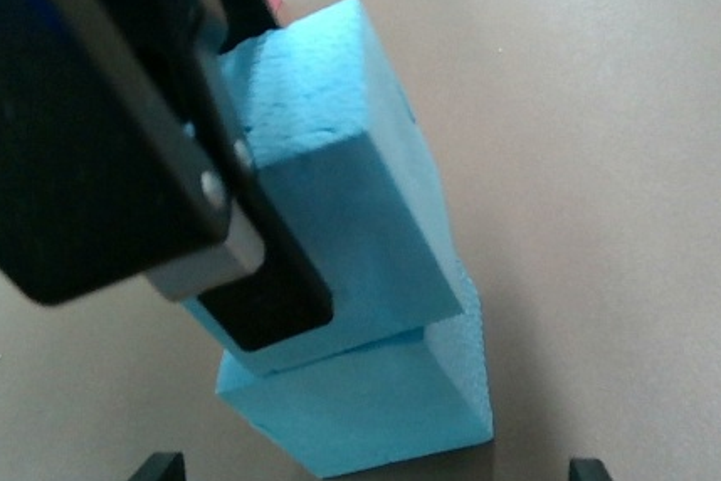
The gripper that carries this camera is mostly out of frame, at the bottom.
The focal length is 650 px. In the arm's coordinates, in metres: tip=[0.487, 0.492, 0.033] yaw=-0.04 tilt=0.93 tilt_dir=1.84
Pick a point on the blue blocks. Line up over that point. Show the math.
Blue blocks: at (347, 283)
Going straight down, the gripper lands at: (383, 471)
Gap right in the picture ≈ 0.010 m, after correcting for the viewing angle (in raw pixels, the point is left of the landing spot)
Gap up in the picture ≈ 0.025 m
Picture right, in the arm's axes = (cos(yaw), sin(yaw)) = (cos(-0.04), sin(-0.04)) = (0.999, -0.040)
Picture up, in the arm's axes = (-sin(yaw), cos(yaw)) = (0.040, 0.999)
Move = gap right × picture right + gap up × picture up = 0.010 × (0.999, -0.040) + 0.025 × (0.040, 0.999) = (0.011, 0.025) m
Target = tip + move = (0.487, 0.492) + (0.011, 0.025) = (0.498, 0.517) m
Length of the move = √(0.011² + 0.025²) = 0.027 m
Lined up before the move (within 0.02 m)? 0.027 ≥ 0.02, so no
